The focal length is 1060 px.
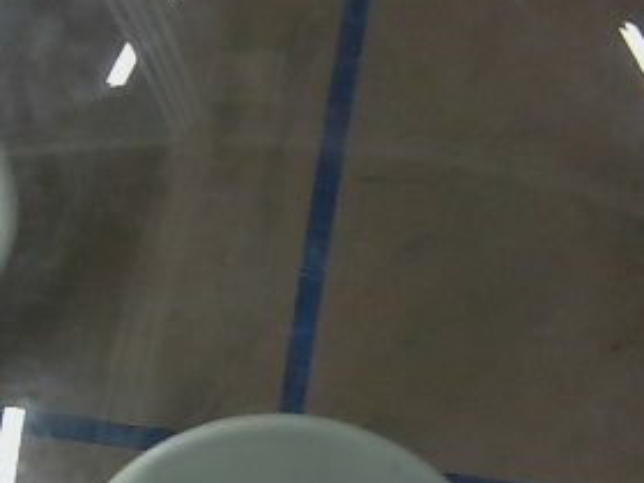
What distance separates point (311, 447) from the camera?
0.510ft

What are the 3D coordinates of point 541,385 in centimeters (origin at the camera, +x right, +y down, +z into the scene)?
(7.9, 5.2, 40.0)

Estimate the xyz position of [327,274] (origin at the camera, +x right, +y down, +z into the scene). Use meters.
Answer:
(0.002, 0.011, 0.370)

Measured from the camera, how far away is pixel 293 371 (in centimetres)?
38.0

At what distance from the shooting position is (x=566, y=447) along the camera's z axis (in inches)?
16.26

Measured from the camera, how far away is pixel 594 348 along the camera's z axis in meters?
0.396

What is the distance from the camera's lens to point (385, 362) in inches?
15.13

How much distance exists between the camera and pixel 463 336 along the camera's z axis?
1.262 feet

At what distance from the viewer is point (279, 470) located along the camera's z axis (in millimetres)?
153

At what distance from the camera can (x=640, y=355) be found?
403 millimetres

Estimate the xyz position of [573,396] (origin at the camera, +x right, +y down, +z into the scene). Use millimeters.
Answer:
(91, 57, 404)

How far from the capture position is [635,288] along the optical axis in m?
0.388
